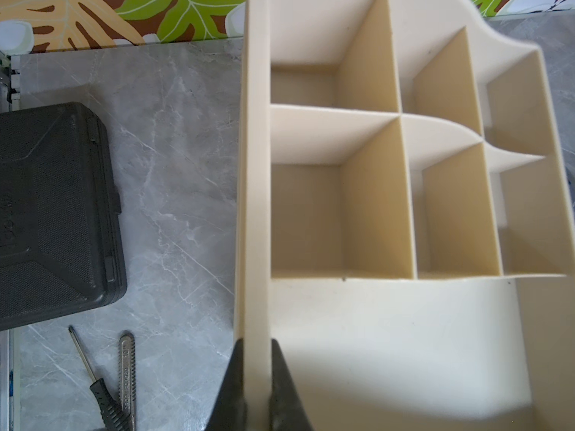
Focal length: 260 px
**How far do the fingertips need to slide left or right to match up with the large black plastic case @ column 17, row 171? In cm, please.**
Left by 26.9 cm.

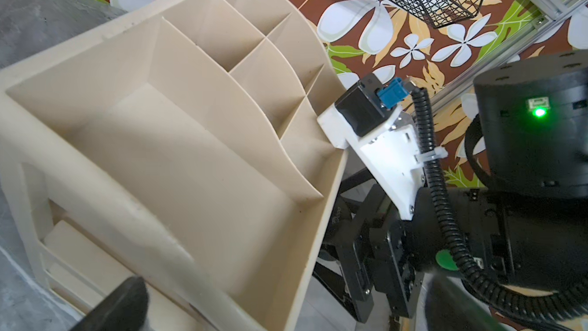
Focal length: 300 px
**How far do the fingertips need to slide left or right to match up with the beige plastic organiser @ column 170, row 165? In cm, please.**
Left by 6.8 cm.

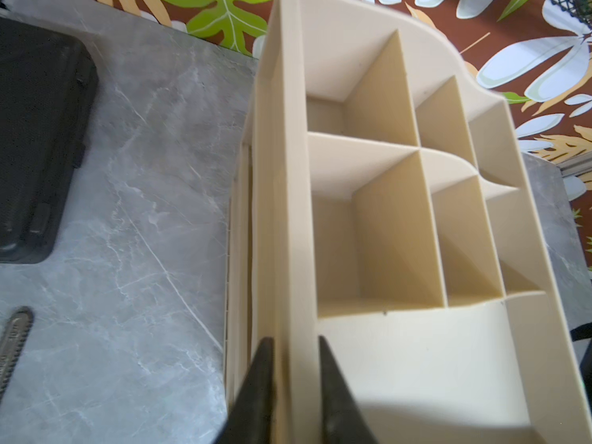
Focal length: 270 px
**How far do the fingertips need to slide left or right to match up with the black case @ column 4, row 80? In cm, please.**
Left by 28.0 cm.

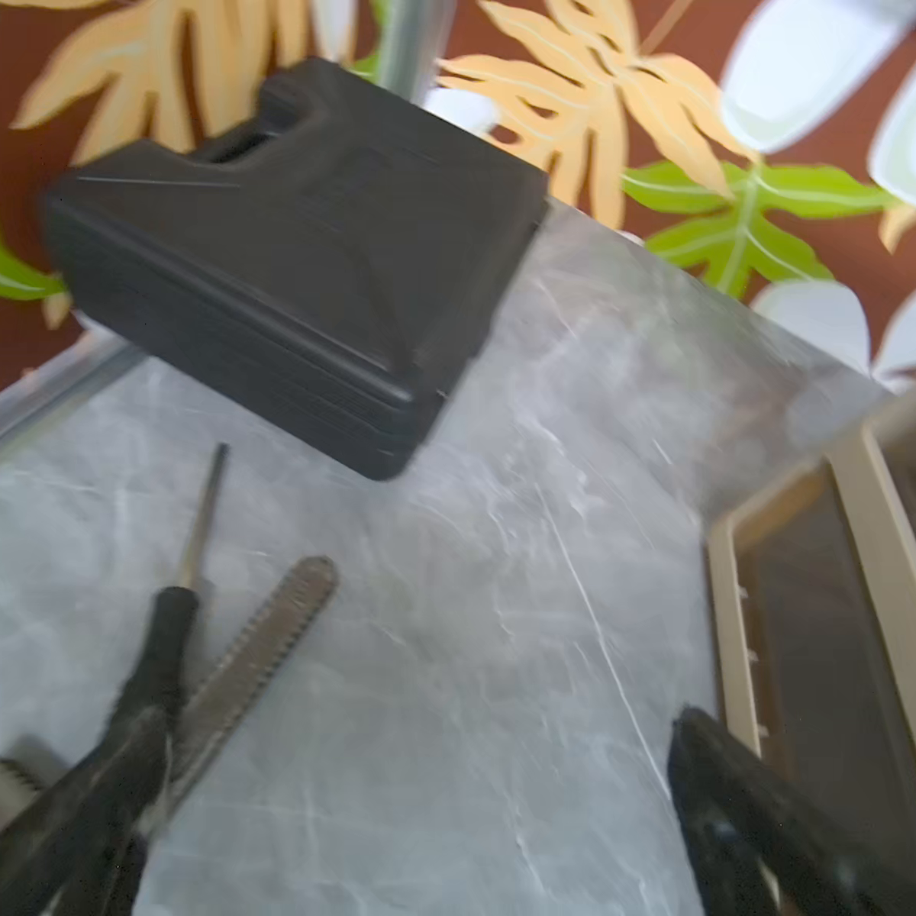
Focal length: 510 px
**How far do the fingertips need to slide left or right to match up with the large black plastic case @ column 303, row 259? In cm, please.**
Left by 4.8 cm.

